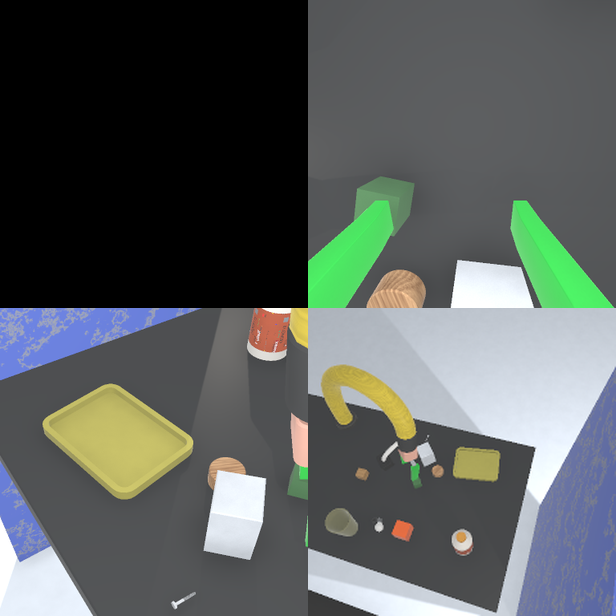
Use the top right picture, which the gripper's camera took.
how far do I still have to push forward to be even with the block at pixel (389, 192)
1.2 cm
What lateral offset separates the block at pixel (389, 192) from the gripper's fingertips?
1) left 4.2 cm
2) right 4.2 cm
1)
Hand frame: the block at pixel (389, 192)'s up/down offset from the tool axis?
up 1.0 cm
